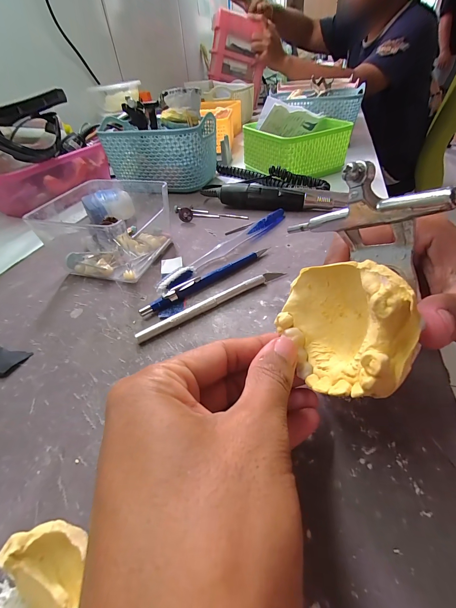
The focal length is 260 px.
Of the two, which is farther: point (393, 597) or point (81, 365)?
point (81, 365)

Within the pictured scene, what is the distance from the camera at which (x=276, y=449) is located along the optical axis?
76 millimetres

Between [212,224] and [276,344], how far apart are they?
0.235 m

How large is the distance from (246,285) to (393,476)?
15.1cm

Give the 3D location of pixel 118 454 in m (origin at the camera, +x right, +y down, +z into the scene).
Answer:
(-0.031, 0.043, 0.074)

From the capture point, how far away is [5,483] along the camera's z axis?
0.436ft

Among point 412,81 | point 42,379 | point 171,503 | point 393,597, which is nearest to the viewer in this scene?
point 171,503

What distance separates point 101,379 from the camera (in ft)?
0.569

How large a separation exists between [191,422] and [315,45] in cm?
164.1

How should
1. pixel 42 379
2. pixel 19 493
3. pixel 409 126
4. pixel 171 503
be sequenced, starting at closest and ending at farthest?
pixel 171 503, pixel 19 493, pixel 42 379, pixel 409 126

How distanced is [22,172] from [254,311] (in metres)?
0.355

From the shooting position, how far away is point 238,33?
827mm

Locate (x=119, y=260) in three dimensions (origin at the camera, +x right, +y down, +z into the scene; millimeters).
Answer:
(-110, -44, 266)

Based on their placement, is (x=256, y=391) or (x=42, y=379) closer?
(x=256, y=391)

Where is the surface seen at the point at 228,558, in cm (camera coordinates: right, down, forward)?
(0.0, 5.1, 5.2)

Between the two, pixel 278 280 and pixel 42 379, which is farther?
pixel 278 280

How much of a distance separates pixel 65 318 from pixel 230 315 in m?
0.138

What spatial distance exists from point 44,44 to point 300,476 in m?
0.767

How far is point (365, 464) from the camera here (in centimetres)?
12.7

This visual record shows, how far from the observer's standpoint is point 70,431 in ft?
0.491

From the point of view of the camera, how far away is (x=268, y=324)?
0.645 feet

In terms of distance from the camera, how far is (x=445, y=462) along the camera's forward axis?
0.126 meters

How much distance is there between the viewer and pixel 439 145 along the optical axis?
122.0cm
